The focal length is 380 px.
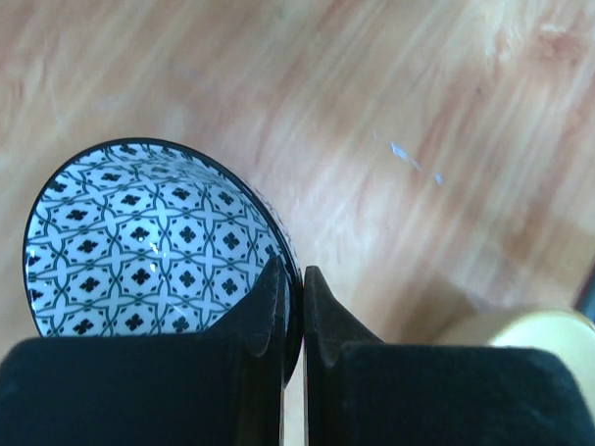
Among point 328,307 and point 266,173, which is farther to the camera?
point 266,173

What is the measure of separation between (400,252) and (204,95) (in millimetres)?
146

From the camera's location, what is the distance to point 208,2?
19.9cm

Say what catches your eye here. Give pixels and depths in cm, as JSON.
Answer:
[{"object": "blue-patterned small bowl", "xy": [144, 244], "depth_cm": 16.3}]

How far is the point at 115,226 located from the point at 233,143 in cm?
7.7

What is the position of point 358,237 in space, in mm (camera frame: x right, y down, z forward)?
(36, 9, 228)

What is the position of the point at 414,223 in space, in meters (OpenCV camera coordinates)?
(0.073, 0.000, 0.238)

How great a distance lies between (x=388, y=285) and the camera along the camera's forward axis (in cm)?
23.6

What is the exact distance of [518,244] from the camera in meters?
0.261

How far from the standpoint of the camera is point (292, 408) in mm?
116

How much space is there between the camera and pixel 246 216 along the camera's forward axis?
15.3 cm

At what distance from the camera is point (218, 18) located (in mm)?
201

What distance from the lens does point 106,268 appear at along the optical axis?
16.1 cm

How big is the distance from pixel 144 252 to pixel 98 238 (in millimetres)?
19

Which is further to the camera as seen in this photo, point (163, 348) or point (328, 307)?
point (328, 307)

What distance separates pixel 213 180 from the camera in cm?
14.3

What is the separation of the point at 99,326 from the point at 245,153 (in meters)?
0.110

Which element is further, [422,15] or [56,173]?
[422,15]
